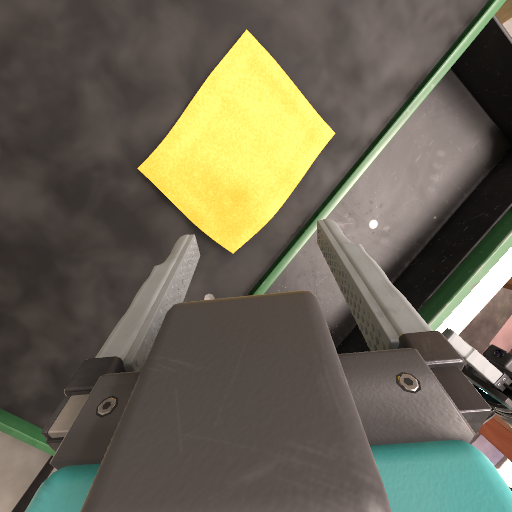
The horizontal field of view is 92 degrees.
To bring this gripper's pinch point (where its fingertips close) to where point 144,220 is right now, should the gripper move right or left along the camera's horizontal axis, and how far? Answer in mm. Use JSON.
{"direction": "left", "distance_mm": 99}

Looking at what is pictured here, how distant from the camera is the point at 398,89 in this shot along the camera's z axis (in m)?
0.22

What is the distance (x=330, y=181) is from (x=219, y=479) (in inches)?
9.38

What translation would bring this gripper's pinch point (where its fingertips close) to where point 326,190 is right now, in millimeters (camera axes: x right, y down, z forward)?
(66, -50, 65)

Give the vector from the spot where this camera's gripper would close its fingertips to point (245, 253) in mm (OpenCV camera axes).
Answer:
(-10, 10, 67)

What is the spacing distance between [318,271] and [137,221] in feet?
0.86

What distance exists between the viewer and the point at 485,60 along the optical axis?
311 millimetres

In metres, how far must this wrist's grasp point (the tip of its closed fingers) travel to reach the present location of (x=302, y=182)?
0.09

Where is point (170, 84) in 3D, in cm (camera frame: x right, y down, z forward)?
(-7.0, -14.0, 20.3)

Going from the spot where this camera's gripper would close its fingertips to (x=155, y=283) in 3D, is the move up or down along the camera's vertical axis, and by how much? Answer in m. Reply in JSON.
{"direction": "down", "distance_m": 0.025}

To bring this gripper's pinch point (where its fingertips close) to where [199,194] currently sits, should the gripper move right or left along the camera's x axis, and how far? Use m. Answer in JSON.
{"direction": "left", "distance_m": 0.050}

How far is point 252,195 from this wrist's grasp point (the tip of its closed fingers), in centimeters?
6.8

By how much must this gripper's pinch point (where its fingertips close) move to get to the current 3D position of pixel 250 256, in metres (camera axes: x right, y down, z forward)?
(-0.006, 0.012, 0.068)

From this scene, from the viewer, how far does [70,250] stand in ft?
0.71

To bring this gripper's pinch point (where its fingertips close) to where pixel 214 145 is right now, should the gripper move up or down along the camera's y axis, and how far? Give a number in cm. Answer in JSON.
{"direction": "up", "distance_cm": 8.2}

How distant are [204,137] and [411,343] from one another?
206 mm

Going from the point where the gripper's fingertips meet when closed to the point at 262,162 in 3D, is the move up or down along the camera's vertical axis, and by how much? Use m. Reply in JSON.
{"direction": "up", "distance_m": 0.070}

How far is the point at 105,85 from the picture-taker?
198 millimetres

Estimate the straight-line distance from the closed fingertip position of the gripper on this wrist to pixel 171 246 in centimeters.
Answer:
9.7

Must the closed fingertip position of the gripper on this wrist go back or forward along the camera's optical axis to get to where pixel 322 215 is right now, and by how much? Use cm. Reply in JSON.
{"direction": "forward", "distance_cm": 5.9}
